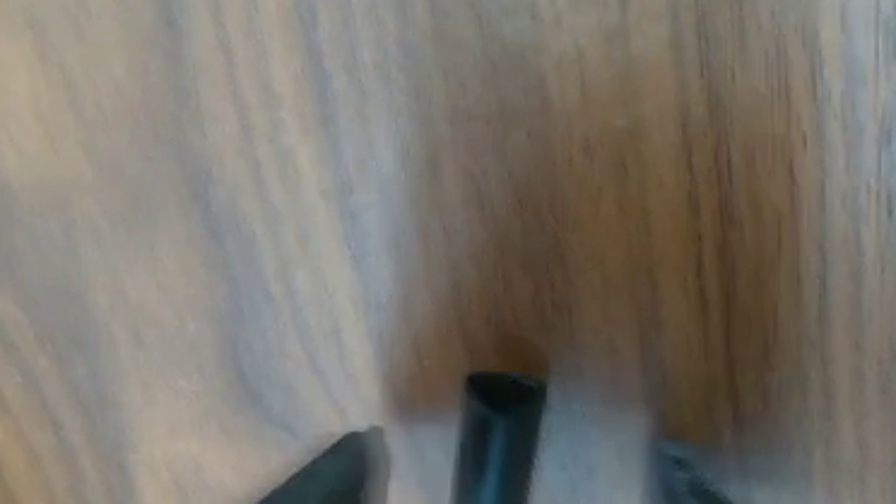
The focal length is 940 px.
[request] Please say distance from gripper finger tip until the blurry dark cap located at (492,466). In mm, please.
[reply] 3 millimeters
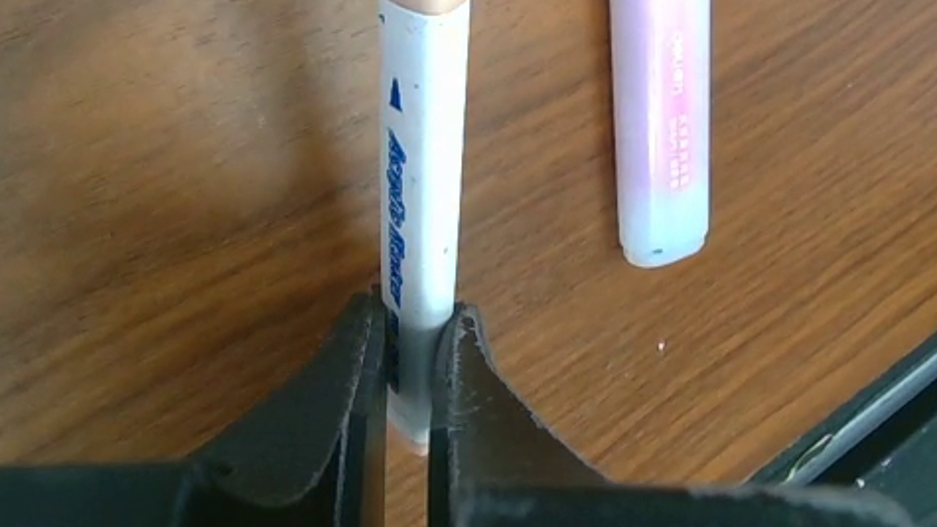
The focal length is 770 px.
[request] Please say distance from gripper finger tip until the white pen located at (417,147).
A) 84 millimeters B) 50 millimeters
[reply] B) 50 millimeters
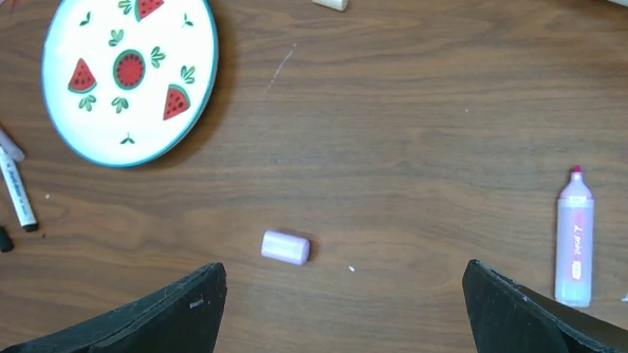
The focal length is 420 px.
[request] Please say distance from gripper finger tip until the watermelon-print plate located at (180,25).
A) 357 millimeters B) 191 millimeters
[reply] A) 357 millimeters
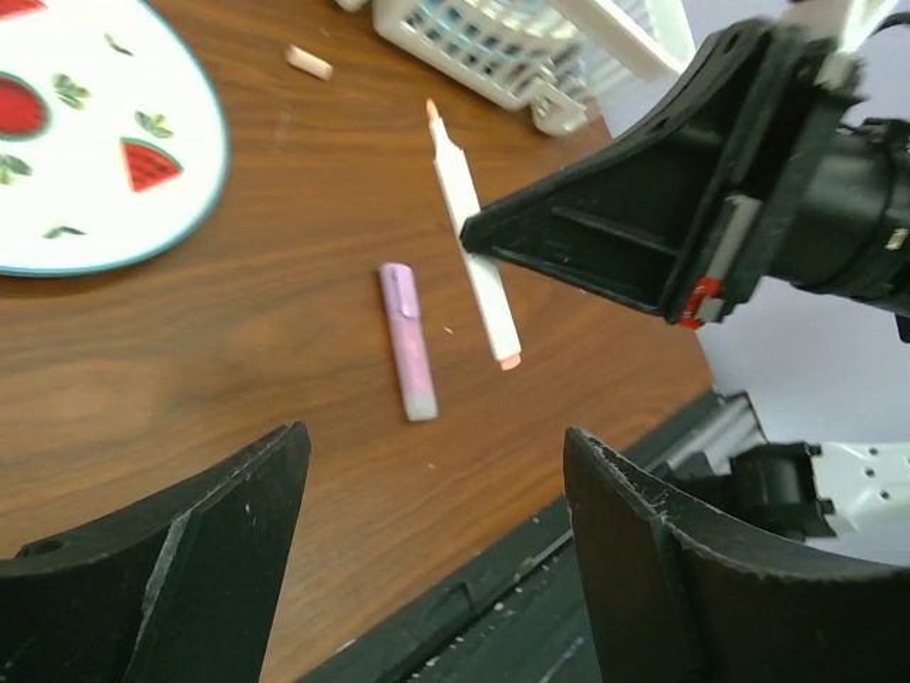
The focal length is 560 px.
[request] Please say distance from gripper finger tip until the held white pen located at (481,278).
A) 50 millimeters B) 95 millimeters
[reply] B) 95 millimeters
